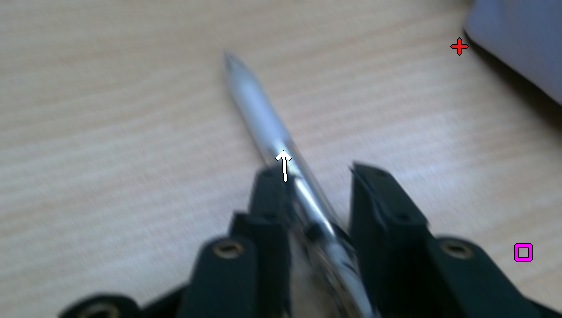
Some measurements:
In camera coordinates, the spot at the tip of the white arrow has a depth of 10.4 cm.
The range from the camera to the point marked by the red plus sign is 15.5 cm.
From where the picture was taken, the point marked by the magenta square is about 10.6 cm away.
